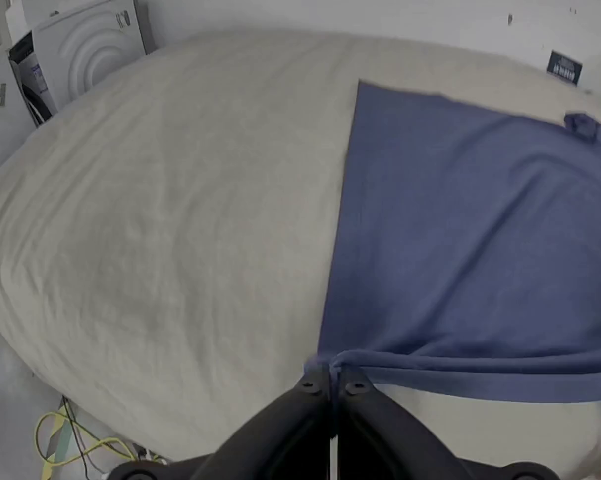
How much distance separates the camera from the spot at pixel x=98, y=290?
Maybe 21.6 centimeters.
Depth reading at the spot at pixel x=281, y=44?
I'd estimate 69.1 centimeters.
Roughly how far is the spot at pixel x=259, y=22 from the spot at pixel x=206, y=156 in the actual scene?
Just about 103.5 centimeters.
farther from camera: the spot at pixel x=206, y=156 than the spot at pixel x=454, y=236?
yes
